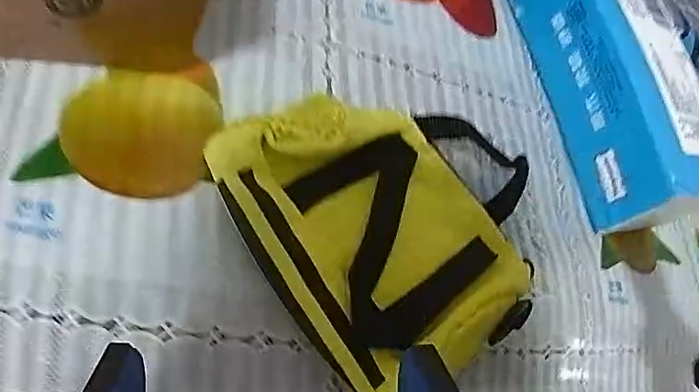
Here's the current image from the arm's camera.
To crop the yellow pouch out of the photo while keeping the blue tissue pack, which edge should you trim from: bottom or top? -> Bottom
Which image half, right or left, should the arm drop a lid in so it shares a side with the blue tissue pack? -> Right
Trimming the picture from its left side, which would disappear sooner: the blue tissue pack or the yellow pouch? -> The yellow pouch
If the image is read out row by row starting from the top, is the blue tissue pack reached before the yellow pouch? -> Yes
